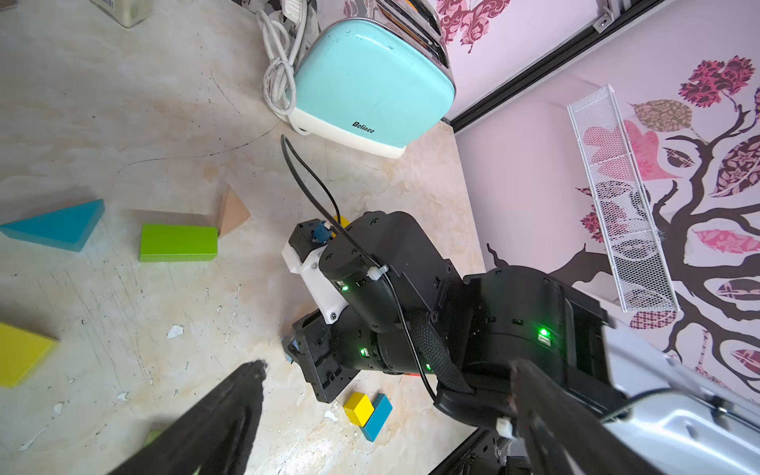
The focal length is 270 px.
The distance from the fingertips to the long green bar is 25.7 centimetres.
